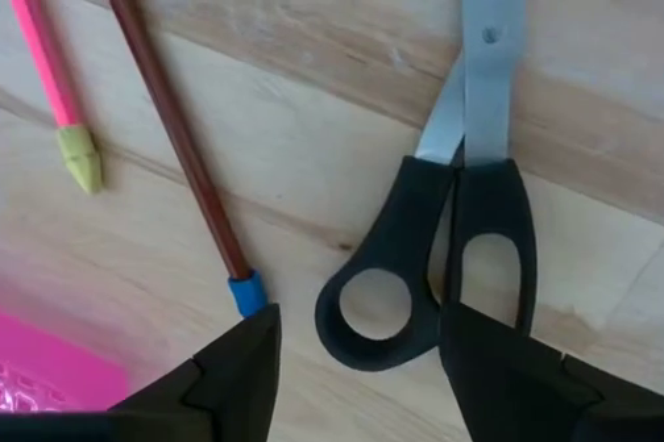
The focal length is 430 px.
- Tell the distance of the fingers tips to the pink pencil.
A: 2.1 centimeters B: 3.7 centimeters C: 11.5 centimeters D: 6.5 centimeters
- C: 11.5 centimeters
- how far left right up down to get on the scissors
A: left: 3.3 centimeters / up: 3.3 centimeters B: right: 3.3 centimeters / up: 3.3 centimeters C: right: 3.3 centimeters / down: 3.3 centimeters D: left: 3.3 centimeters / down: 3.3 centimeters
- B: right: 3.3 centimeters / up: 3.3 centimeters
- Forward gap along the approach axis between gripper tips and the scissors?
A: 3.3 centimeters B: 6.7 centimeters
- A: 3.3 centimeters
